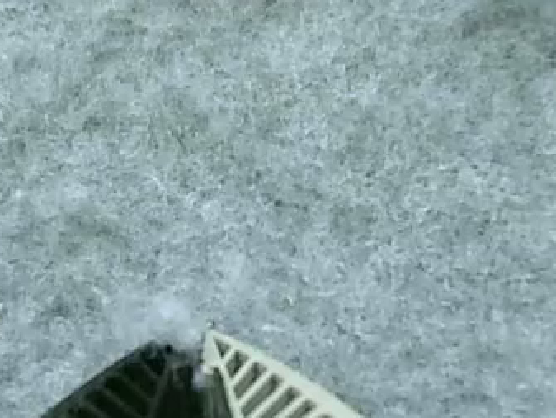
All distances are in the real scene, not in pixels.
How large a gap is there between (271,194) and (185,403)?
0.04 metres

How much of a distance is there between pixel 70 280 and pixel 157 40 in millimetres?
49

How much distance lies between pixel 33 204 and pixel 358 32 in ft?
0.23

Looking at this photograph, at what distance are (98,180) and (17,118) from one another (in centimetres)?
2.1

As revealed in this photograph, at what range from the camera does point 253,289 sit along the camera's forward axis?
0.448 ft

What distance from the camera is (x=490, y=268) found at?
13.4 centimetres

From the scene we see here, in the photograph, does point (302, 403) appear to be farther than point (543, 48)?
No

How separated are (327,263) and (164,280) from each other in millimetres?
31

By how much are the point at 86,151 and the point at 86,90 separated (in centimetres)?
1.2

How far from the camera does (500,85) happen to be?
0.14 m

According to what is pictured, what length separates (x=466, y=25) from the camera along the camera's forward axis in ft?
0.46

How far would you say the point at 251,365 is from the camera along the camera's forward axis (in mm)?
115

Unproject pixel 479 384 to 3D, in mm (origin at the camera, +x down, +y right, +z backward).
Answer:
(31, 35, -132)

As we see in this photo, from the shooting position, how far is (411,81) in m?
0.14

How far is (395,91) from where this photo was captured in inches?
5.49

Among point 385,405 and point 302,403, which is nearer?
point 302,403

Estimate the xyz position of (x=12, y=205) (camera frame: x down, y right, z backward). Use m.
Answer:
(-0.001, -0.051, -0.142)

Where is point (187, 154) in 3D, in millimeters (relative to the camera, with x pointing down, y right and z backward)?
(-10, -17, -141)

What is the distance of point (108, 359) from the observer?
0.14 metres

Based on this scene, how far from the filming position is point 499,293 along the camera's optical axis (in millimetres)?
134

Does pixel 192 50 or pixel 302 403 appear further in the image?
pixel 192 50
